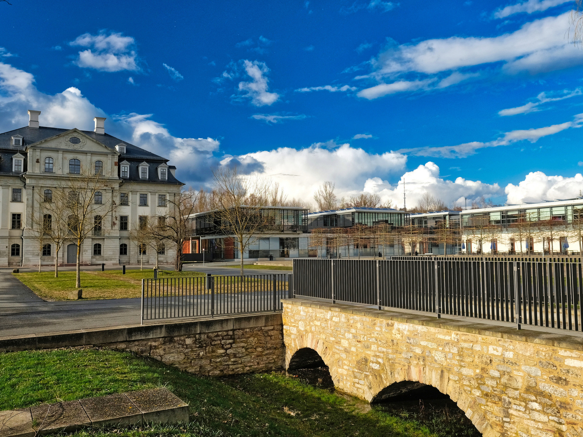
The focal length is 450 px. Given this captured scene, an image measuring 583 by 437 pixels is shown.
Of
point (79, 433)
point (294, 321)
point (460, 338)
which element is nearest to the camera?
point (79, 433)

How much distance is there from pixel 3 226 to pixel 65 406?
53.7m

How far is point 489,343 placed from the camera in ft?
22.9

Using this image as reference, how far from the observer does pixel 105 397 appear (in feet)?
19.2

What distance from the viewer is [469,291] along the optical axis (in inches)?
317

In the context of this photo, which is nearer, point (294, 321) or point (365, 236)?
point (294, 321)

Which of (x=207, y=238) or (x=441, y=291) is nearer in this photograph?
(x=441, y=291)

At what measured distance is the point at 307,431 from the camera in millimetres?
8323

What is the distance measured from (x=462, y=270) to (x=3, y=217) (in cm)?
5499

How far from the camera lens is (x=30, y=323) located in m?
12.2

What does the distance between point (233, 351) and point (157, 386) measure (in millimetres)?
4814

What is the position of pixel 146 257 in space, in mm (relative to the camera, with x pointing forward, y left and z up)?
(54483, 17274, -4731)

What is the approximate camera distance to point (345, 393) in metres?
10.1

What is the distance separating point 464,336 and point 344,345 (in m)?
3.38

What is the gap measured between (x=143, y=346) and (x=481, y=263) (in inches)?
306

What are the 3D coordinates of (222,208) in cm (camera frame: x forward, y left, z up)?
(3098, 473, 65)

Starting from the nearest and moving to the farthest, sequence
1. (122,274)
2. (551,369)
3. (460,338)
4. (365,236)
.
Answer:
(551,369), (460,338), (122,274), (365,236)

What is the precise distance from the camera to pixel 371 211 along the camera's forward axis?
66.8 meters

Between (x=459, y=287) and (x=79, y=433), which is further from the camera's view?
(x=459, y=287)

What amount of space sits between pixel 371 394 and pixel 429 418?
125cm

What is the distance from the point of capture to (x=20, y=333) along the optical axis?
35.2 ft

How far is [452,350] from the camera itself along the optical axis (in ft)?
24.9

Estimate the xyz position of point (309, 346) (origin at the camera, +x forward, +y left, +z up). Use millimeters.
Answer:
(11326, -478, -3261)
